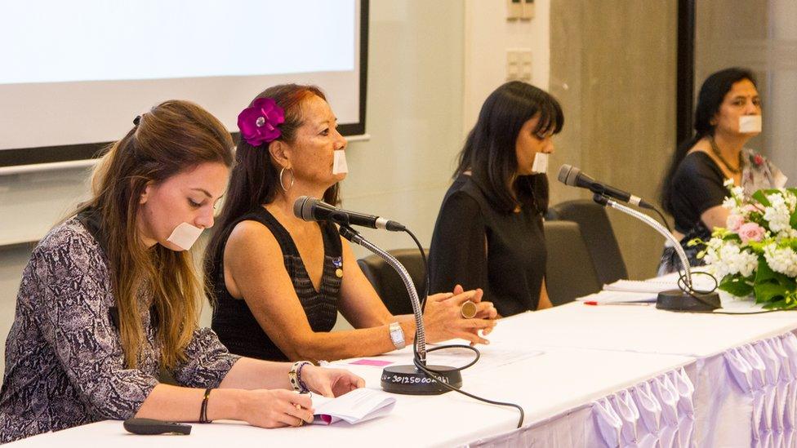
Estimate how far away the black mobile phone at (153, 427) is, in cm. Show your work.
Edges: (123, 425), (191, 429)
Physical size across the line of sight ≈ 11.4 cm
Size in pixels = √((191 − 123)² + (429 − 425)²) = 68 px
Focal length ≈ 2060 px
Depth = focal length × physical size / size in pixels = 2060 × 11.4 / 68 = 345.4 cm
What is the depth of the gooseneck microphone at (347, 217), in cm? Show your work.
Edges: (295, 200), (405, 231)
Physical size across the line of sight ≈ 20.0 cm
Size in pixels = √((405 − 295)² + (231 − 200)²) = 114 px
Depth = focal length × physical size / size in pixels = 2060 × 20.0 / 114 = 361.4 cm
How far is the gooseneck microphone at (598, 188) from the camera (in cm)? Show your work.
Edges: (560, 167), (655, 209)
Physical size across the line of sight ≈ 21.7 cm
Size in pixels = √((655 − 560)² + (209 − 167)²) = 104 px
Depth = focal length × physical size / size in pixels = 2060 × 21.7 / 104 = 429.8 cm
